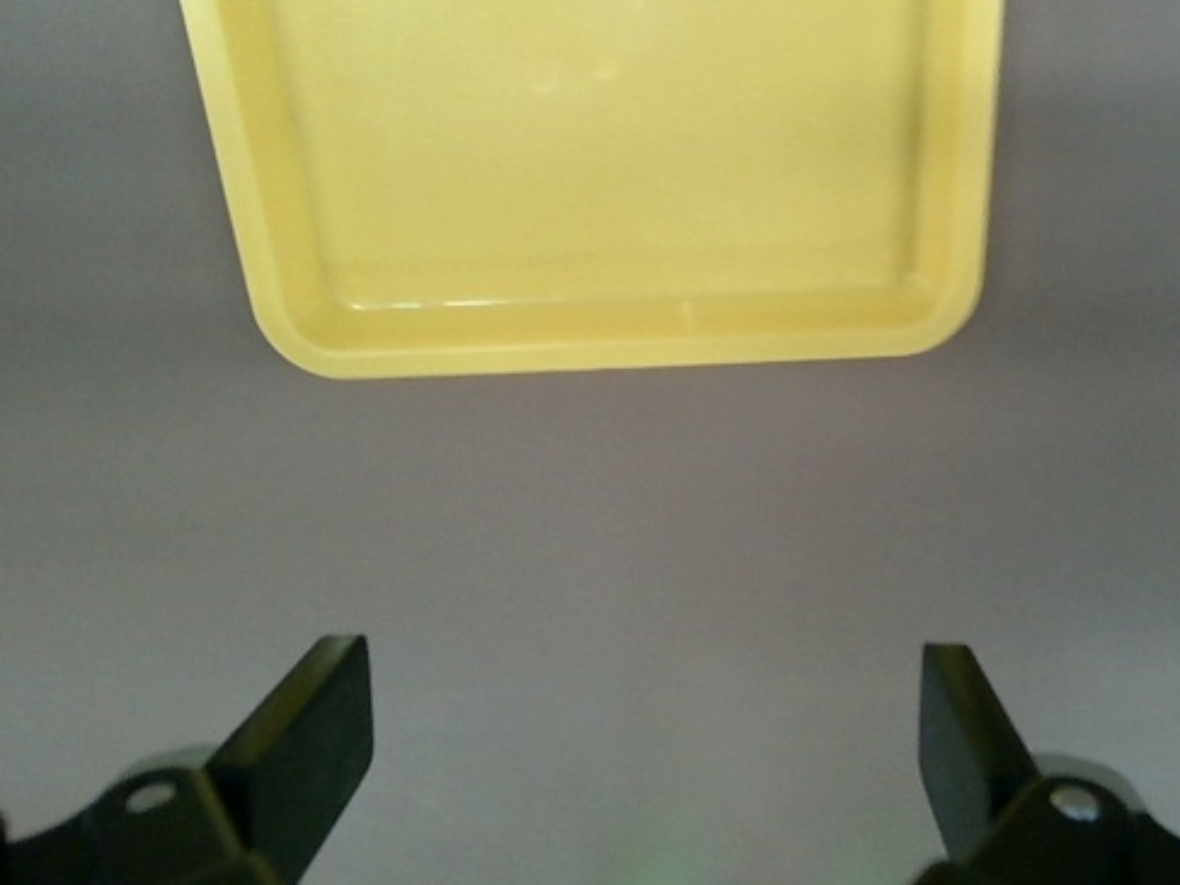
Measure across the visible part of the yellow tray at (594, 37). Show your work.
Physical size ≈ 33.4 cm
Edge pixels: (195, 54), (997, 54)
Size in the image = 997 − 195 = 802 px
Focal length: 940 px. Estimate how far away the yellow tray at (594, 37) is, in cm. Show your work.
Distance from the camera = focal length × physical size / size in the image = 940 × 33.4 / 802 = 39.1 cm
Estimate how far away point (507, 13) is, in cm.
40.7
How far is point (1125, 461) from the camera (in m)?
0.500
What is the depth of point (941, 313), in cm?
44.0
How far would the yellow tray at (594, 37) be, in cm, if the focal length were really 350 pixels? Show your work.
Distance from the camera = focal length × physical size / size in the image = 350 × 33.4 / 802 = 14.6 cm
